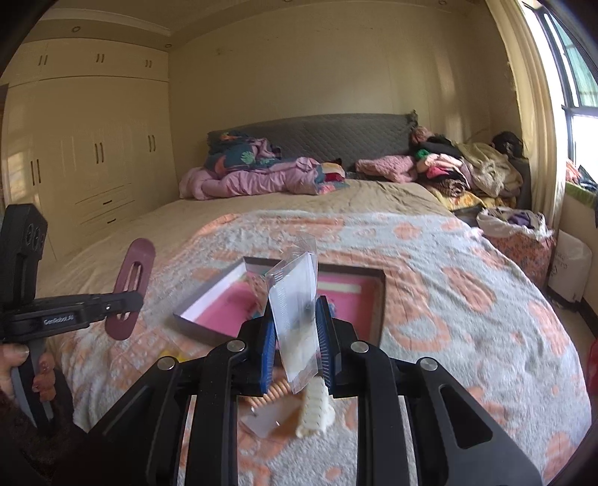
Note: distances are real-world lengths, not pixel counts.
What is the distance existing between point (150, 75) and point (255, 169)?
7.493ft

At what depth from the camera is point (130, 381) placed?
22.2 cm

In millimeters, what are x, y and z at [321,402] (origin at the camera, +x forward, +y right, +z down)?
(186, 24, 153)

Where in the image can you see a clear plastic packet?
(295, 310)

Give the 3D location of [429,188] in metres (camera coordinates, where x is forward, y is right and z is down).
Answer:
(1.385, 0.930, -0.398)

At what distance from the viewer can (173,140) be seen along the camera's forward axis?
251.6 centimetres

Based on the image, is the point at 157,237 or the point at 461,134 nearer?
the point at 157,237

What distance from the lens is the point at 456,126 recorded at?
5.522 ft

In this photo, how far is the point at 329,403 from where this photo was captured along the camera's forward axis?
0.193 metres

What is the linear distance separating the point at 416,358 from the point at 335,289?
204 mm

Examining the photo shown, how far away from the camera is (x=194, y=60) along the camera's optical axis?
1990 mm

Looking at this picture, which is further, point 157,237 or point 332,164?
point 332,164

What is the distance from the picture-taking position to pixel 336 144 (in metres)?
1.930

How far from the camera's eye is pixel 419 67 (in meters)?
1.538

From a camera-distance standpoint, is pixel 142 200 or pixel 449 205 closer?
pixel 449 205

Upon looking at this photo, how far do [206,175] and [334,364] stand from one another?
174.7 cm

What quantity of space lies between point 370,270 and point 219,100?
2.696 m

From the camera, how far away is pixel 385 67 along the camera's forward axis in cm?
165.1
